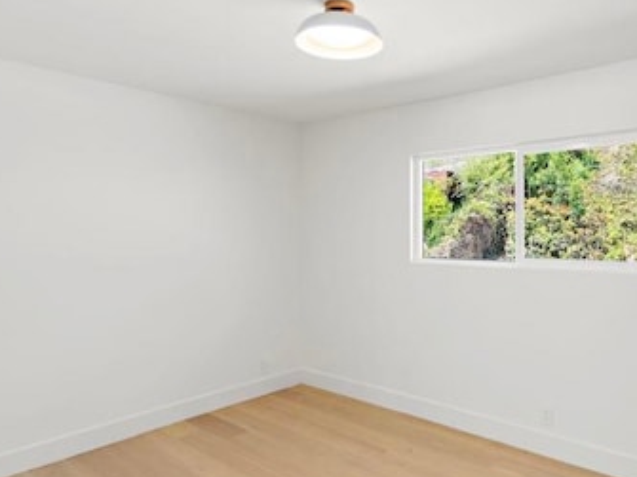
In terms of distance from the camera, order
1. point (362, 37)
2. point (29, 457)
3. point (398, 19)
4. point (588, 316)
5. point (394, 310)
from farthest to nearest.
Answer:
point (394, 310), point (29, 457), point (588, 316), point (398, 19), point (362, 37)

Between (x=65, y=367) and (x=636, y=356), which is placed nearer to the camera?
(x=636, y=356)

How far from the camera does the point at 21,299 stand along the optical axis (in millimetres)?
3162

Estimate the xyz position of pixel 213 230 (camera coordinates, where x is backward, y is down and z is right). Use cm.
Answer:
(-400, -6, -78)

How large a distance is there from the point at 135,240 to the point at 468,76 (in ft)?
8.19

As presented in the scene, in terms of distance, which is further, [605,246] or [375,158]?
[375,158]

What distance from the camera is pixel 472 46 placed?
2454mm

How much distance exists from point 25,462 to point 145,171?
190 cm

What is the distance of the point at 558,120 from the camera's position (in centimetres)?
279

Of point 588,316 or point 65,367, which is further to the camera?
point 65,367

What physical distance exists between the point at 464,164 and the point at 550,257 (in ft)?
3.16

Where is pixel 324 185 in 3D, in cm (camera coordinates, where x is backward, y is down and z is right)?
(-435, -47, 9)

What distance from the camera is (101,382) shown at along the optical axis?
346 cm

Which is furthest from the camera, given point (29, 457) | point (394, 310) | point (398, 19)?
point (394, 310)

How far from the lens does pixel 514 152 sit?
3132mm

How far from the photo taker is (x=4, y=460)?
307cm

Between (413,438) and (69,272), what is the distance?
2.45 meters

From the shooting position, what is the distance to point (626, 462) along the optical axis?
97.2 inches

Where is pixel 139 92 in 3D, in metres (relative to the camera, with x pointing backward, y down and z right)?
(-3.60, -1.01, -1.18)

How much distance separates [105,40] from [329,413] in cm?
284

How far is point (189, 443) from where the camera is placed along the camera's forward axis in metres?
3.38

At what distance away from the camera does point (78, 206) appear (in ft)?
11.0

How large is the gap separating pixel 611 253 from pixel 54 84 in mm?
3512
